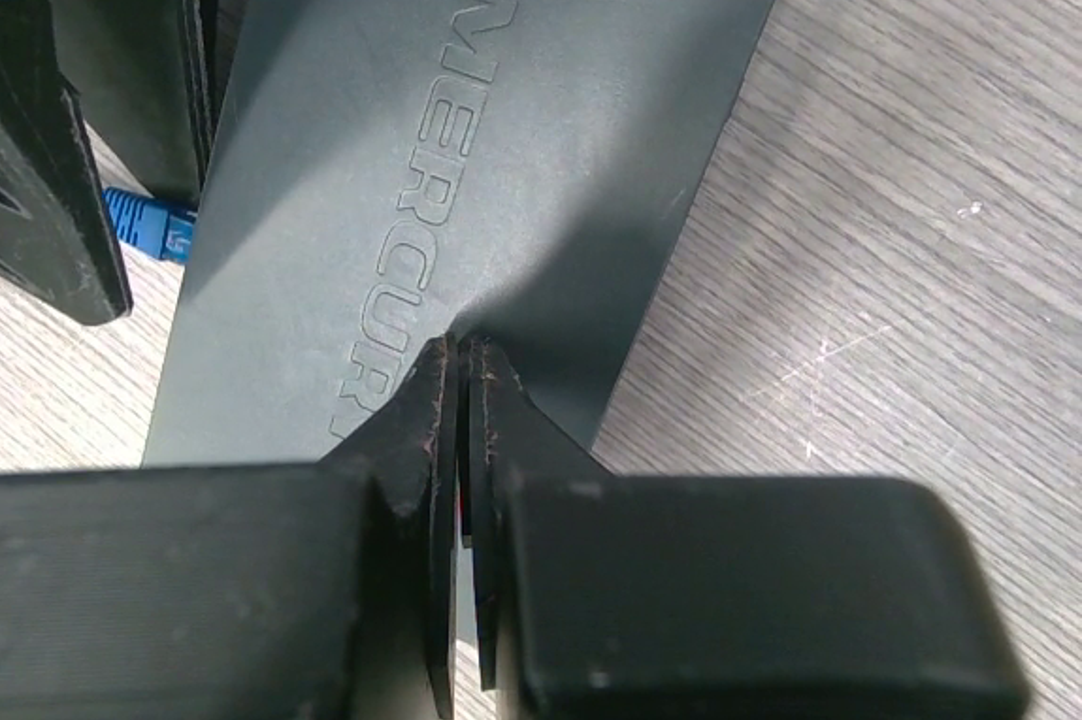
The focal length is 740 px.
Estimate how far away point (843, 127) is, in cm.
15.0
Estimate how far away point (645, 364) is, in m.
0.17
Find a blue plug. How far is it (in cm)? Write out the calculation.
Pixel: (149, 225)
Edge pixels: (139, 247), (153, 198)
Size in pixels = sqrt((153 - 139)^2 + (247 - 198)^2) = 51 px
Real size: about 1.3 cm
Distance from the camera = focal length * real size / size in pixels = 740 * 1.3 / 51 = 18.9 cm
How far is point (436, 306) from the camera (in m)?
0.15
